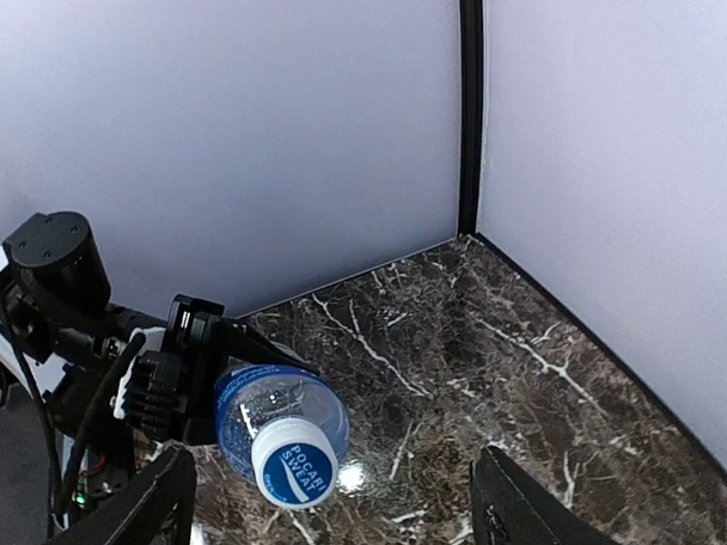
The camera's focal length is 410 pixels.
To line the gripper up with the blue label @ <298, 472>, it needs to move 1.3 cm to the left.
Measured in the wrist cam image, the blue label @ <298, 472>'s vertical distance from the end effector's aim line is 3.5 cm down.
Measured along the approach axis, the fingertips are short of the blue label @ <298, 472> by 2.4 cm.
